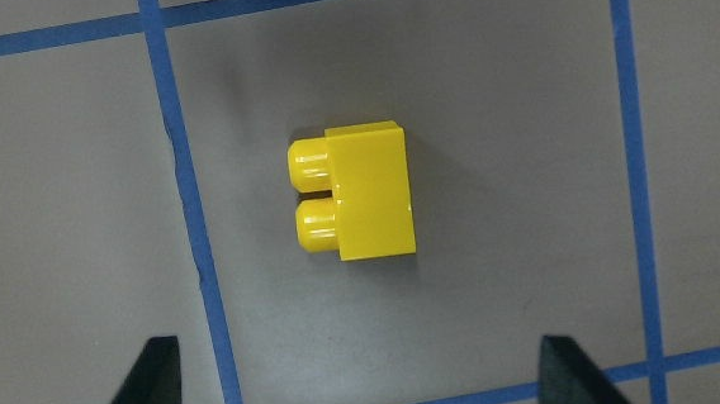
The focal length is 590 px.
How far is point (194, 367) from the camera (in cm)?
32.7
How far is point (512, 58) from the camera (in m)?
0.305
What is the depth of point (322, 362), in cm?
32.8
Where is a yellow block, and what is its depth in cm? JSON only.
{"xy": [358, 164], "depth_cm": 28.1}
